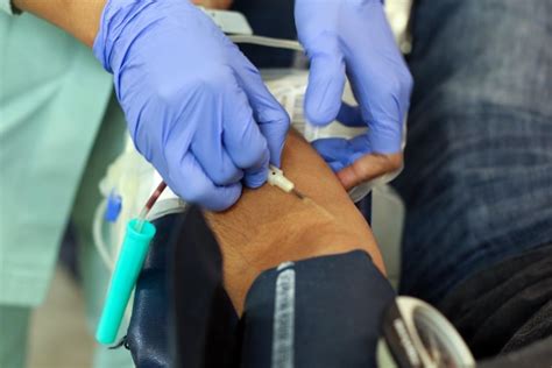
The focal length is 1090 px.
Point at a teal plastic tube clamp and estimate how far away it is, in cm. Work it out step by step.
Pixel: (124, 280)
Opposite edges: (103, 342), (144, 221)
Apparent size = sqrt((144 - 103)^2 + (342 - 221)^2) = 128 px
Physical size: about 9.0 cm
Depth = focal length * physical size / apparent size = 1090 * 9.0 / 128 = 76.6 cm
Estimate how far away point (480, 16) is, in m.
1.037
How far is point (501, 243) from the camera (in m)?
0.922
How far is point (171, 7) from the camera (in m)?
0.825
